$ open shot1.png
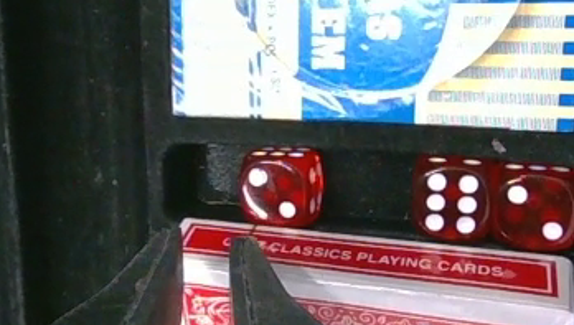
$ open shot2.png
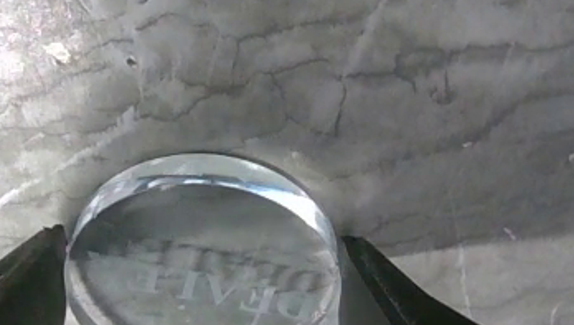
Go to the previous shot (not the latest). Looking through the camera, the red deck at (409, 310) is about 154 mm away.
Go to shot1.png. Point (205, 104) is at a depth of 171 mm.
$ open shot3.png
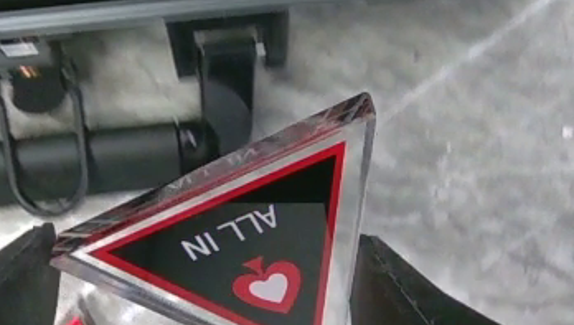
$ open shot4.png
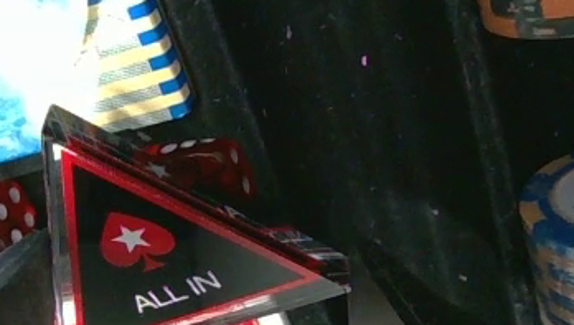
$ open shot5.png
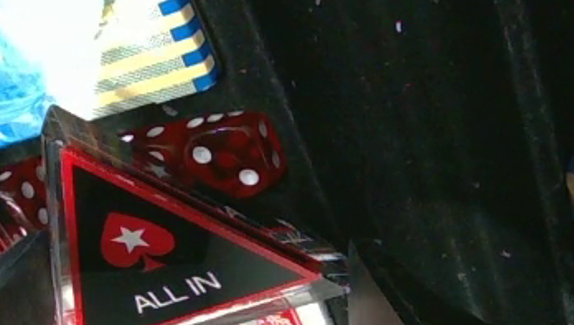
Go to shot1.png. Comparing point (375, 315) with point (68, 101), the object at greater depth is point (68, 101).
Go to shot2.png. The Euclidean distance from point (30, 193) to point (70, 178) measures 10 mm.
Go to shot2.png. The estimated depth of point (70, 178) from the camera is 144 mm.
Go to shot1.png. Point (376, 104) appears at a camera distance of 160 mm.
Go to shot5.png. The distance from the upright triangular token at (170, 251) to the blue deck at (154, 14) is 43 mm.
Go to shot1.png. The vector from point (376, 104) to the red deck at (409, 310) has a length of 45 mm.
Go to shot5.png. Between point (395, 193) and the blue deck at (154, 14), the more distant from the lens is point (395, 193).
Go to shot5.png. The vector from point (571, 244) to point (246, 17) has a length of 76 mm.
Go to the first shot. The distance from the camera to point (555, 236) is 159 mm.
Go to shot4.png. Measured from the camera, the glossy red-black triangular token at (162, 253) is 138 mm away.
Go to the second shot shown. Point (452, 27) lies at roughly 125 mm from the camera.
